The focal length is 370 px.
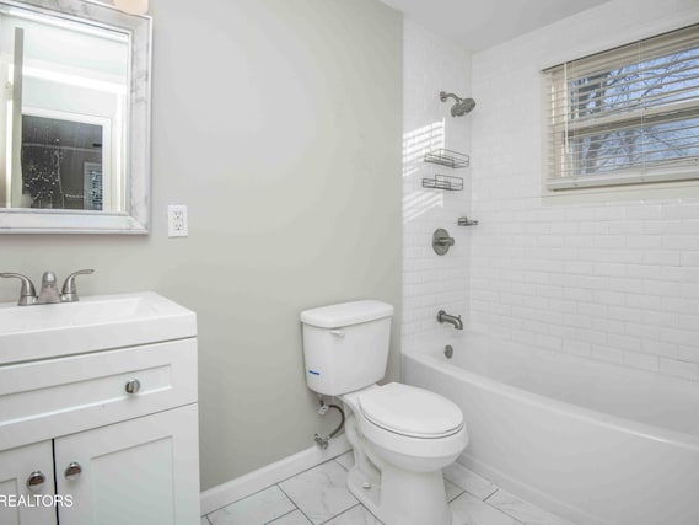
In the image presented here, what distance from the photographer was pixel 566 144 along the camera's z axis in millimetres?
2299

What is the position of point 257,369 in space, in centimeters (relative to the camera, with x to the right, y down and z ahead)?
(-43, 50, 174)

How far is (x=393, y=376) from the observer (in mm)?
2320

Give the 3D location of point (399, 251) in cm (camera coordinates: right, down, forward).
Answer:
(31, -7, 231)

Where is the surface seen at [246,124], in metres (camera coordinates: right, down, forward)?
(-0.46, -0.62, 1.67)

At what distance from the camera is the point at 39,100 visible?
4.18 ft

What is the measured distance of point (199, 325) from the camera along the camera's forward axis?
157 centimetres

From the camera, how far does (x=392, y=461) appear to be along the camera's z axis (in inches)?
57.3

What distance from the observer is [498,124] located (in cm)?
260

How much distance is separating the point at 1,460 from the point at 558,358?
2.49 meters

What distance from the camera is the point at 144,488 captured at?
1.04 meters

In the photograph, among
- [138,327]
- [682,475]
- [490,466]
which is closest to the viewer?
[138,327]

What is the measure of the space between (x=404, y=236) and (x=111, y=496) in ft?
6.03

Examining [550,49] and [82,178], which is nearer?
[82,178]

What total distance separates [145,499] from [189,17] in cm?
171

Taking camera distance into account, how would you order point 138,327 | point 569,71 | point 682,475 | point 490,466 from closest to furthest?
point 138,327, point 682,475, point 490,466, point 569,71

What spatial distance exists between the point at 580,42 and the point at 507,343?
1.92 metres

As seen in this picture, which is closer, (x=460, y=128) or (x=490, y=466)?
(x=490, y=466)

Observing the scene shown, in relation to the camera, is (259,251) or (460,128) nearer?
(259,251)

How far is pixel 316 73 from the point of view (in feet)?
6.15

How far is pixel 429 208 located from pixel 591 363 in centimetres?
133

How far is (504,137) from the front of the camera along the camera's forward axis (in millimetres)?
2572

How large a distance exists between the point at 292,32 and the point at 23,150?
1.22 m
